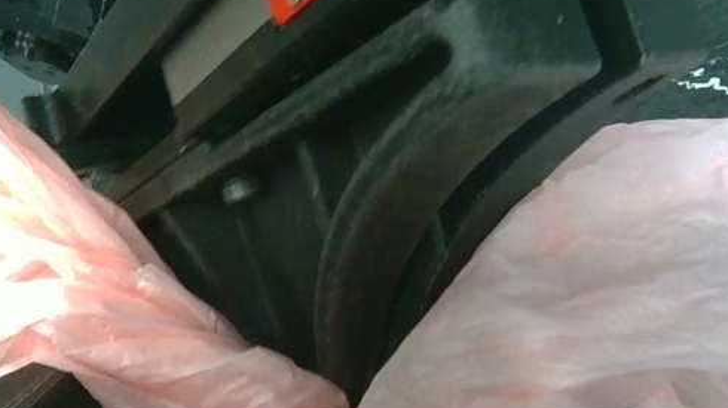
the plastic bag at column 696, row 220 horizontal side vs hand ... right
